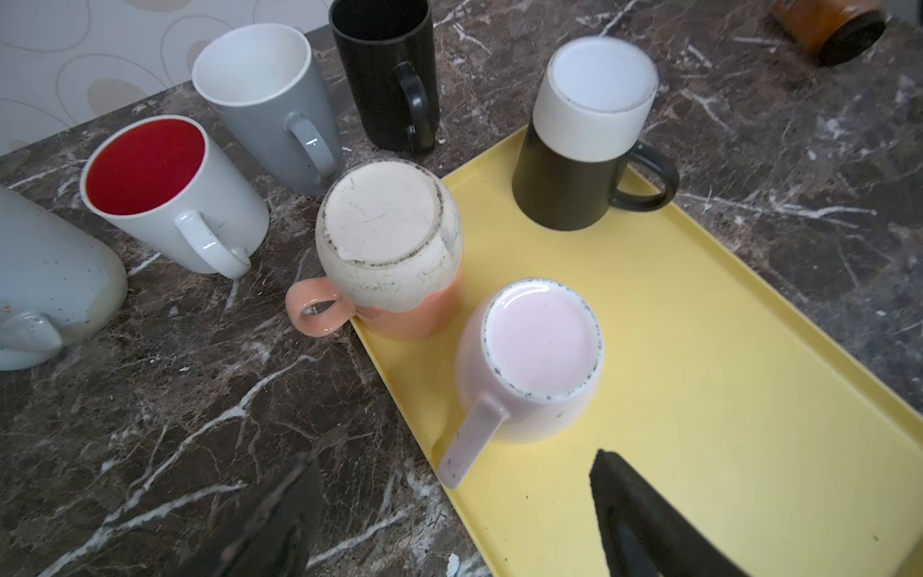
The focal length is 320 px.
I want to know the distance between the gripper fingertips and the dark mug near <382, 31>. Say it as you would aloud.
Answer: Thirty-four centimetres
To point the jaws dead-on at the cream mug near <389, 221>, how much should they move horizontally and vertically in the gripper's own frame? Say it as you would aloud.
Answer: Left by four centimetres, up by four centimetres
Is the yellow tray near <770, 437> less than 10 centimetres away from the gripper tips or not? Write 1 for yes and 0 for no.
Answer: 0
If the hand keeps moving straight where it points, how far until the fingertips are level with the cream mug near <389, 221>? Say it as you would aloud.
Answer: Eleven centimetres
